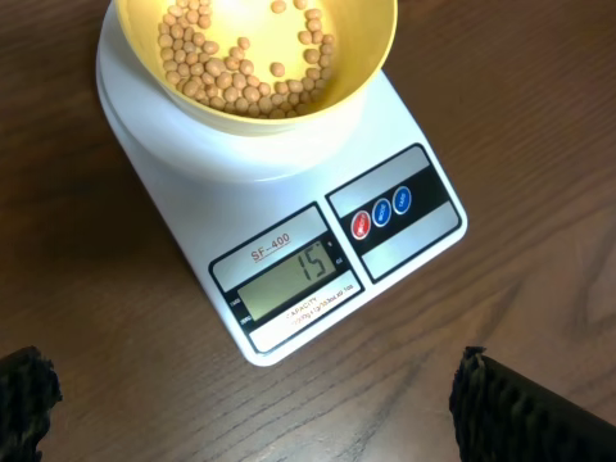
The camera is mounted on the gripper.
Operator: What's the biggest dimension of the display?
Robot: About 2.0 in, I think.
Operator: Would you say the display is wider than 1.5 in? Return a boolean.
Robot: false
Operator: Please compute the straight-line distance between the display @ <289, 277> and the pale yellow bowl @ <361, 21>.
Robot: That's roughly 5.1 in.
